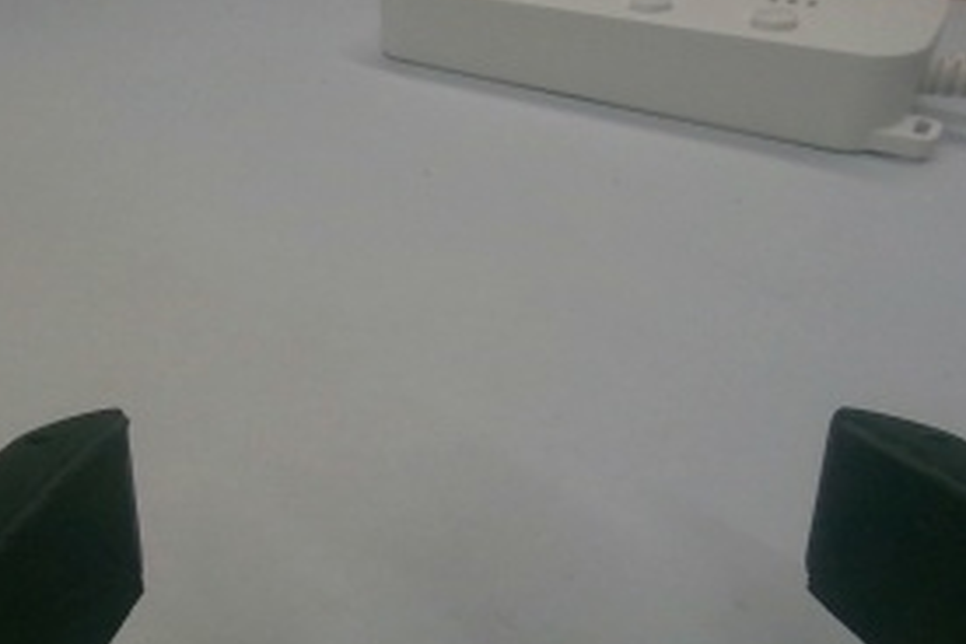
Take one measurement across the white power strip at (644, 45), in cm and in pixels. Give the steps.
True size ≈ 19.3 cm
Edge pixels: (382, 19), (925, 73)
Size in pixels = √((925 - 382)² + (73 - 19)²) = 546 px
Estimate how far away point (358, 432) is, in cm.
16.9
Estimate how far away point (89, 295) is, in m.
0.212
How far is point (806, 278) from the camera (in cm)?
19.9
